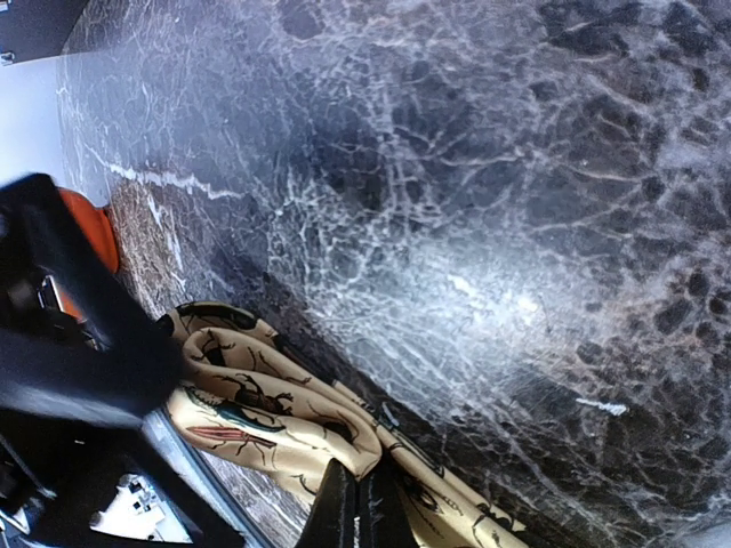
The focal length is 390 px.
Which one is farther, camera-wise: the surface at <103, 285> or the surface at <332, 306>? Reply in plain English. That's the surface at <332, 306>.
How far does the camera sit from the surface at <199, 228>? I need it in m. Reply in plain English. I'd estimate 0.132 m.
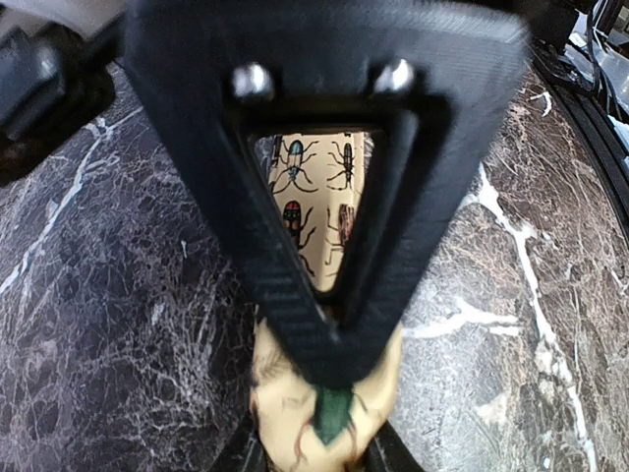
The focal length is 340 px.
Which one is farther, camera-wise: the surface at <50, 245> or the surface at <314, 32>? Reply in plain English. That's the surface at <50, 245>.
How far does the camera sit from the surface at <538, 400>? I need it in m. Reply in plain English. I'd estimate 0.102 m.
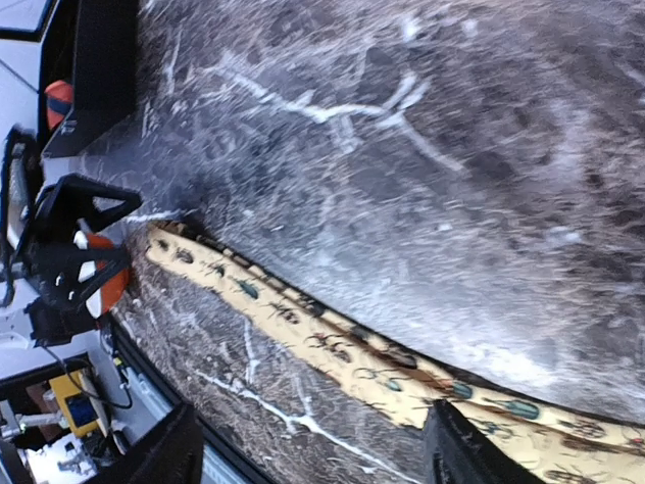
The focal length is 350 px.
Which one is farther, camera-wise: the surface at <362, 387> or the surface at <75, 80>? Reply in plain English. That's the surface at <75, 80>.
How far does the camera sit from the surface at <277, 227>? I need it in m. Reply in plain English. I'd estimate 0.227 m.
